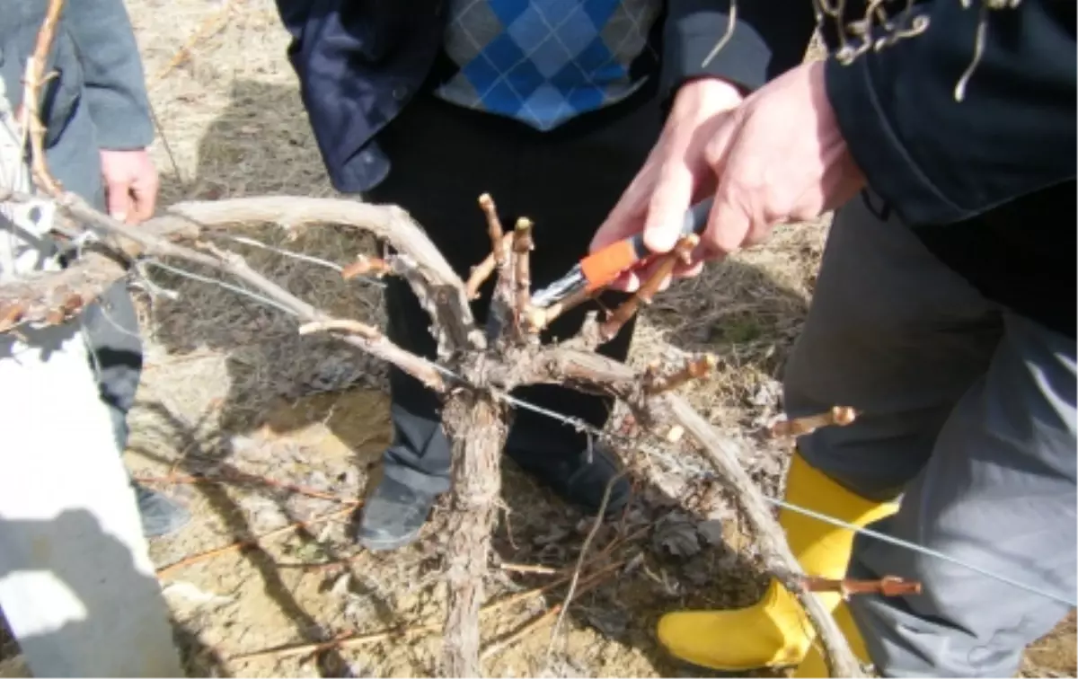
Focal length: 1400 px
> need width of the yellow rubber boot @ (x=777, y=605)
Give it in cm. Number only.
9.0
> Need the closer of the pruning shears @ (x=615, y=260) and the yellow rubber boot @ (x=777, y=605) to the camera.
pruning shears
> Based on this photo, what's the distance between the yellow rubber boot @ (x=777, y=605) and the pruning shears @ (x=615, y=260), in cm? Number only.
76.7
